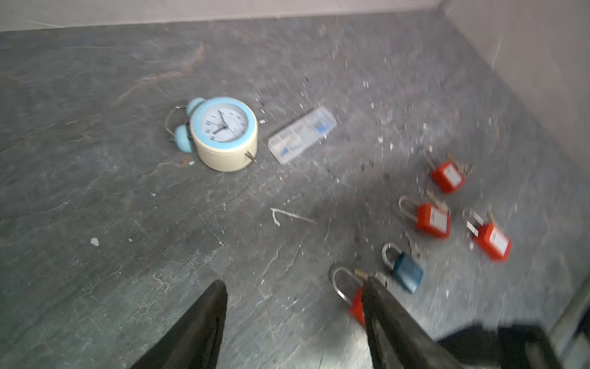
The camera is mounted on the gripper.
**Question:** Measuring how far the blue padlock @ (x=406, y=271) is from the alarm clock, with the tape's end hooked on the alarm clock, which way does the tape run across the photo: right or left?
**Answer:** right

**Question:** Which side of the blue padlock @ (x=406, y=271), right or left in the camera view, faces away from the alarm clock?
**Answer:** right

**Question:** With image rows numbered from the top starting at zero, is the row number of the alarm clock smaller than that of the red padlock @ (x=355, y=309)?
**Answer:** yes

